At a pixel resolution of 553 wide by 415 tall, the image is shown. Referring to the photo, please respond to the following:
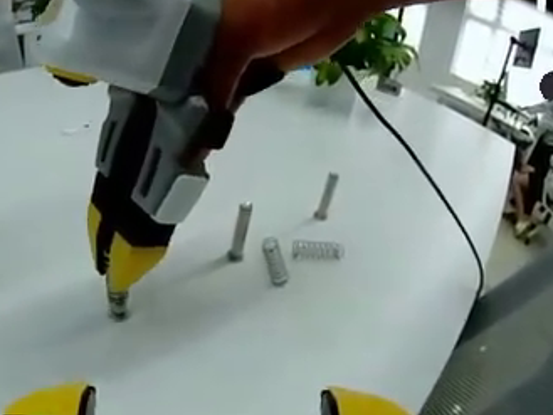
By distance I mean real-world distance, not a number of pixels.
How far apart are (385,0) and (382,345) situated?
0.839 feet

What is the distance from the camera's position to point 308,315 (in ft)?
0.95

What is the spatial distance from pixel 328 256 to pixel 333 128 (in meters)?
0.47

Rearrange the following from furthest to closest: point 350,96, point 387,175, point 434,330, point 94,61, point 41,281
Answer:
point 350,96 → point 387,175 → point 434,330 → point 41,281 → point 94,61

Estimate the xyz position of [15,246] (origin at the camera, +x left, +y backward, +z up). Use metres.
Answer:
(0.238, -0.264, -0.033)

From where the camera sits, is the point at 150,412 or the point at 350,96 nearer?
the point at 150,412

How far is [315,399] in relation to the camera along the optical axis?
223mm

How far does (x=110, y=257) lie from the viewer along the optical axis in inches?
7.78

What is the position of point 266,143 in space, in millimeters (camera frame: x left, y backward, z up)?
(16, -598, 108)

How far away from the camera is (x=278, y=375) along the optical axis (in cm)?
23.3

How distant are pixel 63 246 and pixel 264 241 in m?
0.20

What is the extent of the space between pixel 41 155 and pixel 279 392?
1.405ft

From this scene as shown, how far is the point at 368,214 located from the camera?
0.47 m

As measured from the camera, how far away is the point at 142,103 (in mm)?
187

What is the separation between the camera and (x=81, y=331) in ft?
0.71

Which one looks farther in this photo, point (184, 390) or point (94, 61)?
point (184, 390)

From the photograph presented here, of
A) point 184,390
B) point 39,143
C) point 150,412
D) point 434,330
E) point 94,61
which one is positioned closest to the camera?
point 94,61

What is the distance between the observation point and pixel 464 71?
462.4 cm

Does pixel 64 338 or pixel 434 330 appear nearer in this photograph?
pixel 64 338

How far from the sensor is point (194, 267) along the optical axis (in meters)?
0.31

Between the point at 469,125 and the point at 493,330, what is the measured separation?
148.0 cm

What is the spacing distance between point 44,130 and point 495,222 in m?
0.80

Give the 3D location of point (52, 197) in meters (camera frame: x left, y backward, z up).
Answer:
(0.246, -0.340, 0.014)
